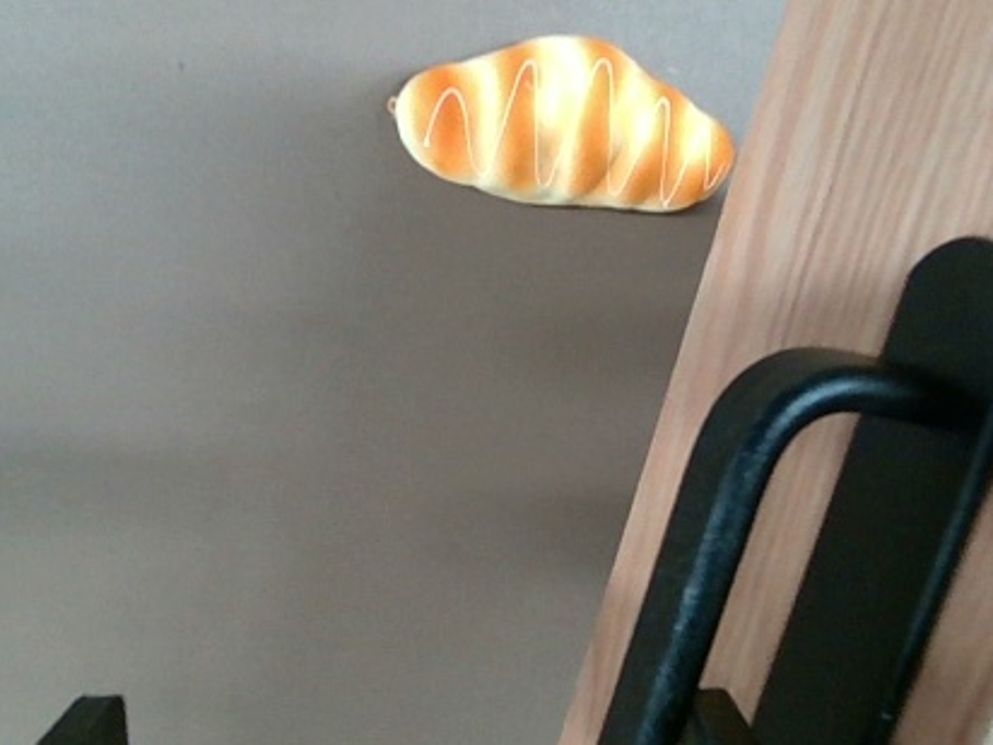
1. How far forward, along the gripper's axis, is the roll from the tips of the jaws? Report lengths in cm. Roughly is fine. Don't use digits.
twenty centimetres
2. How would you describe where the handle is, relative to the fingers, on all three gripper axes? Report lengths in cm. Roughly is fine. Don't use digits.
five centimetres to the right, four centimetres up, three centimetres back
3. Should the end effector go left or right so it's aligned with the roll?
right
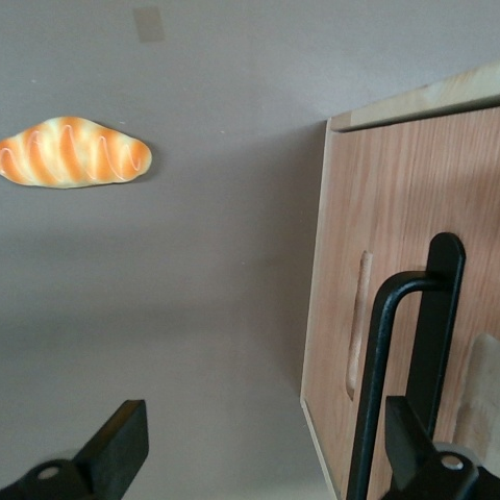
4. How far forward, along the gripper's axis, is the black slot handle at (439, 333) from the tips of the jaws? Report lengths in cm. Roughly is fine. Don't use digits.
four centimetres
5. Should the end effector go left or right so it's aligned with the black slot handle at (439, 333)?
right
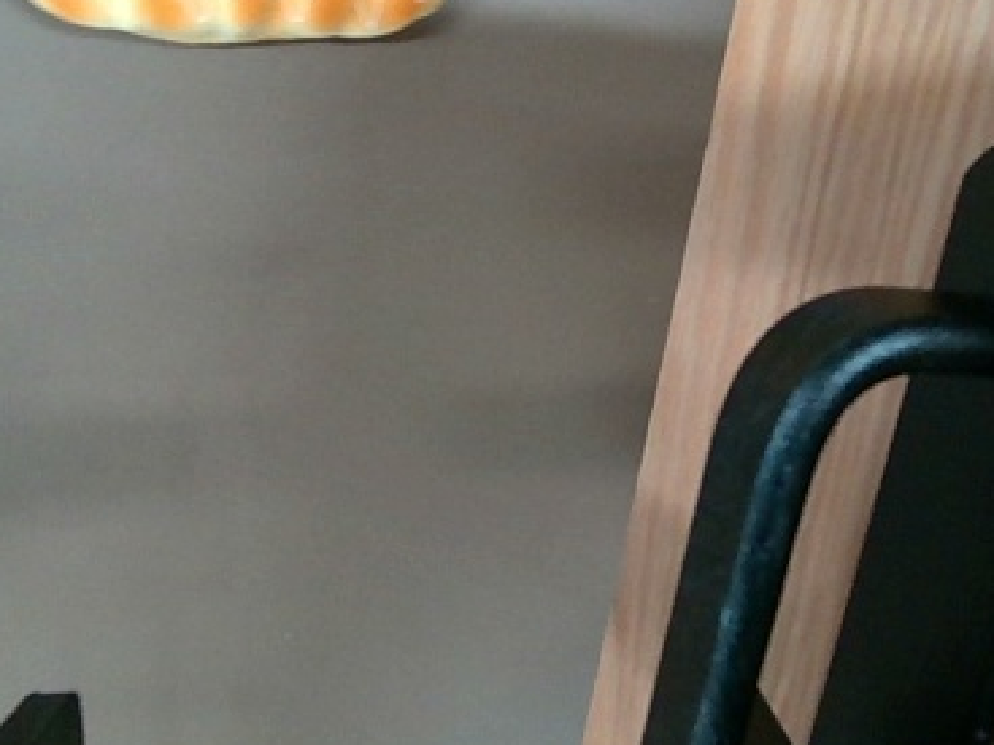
6. Should the end effector go left or right so it's aligned with the black bar handle?
right
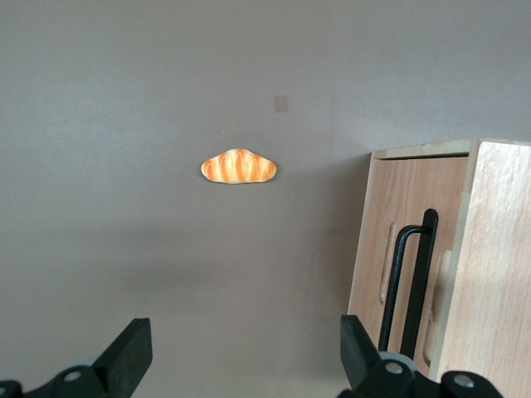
7. Should the end effector go left or right so it's aligned with the black bar at (416, 283)?
right
